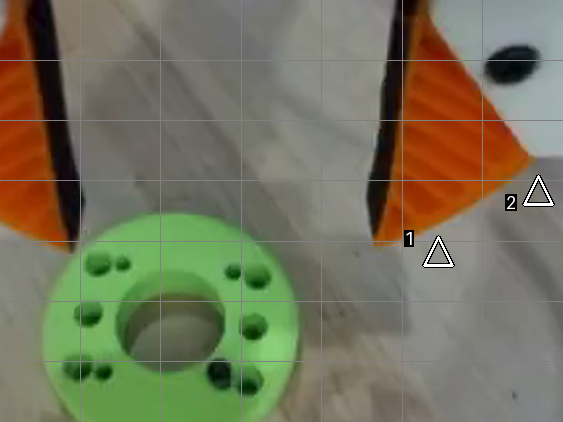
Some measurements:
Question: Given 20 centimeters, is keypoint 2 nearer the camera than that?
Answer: no

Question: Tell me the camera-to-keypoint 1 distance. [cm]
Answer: 28.6

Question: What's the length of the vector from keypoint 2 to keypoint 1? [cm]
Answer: 5.3

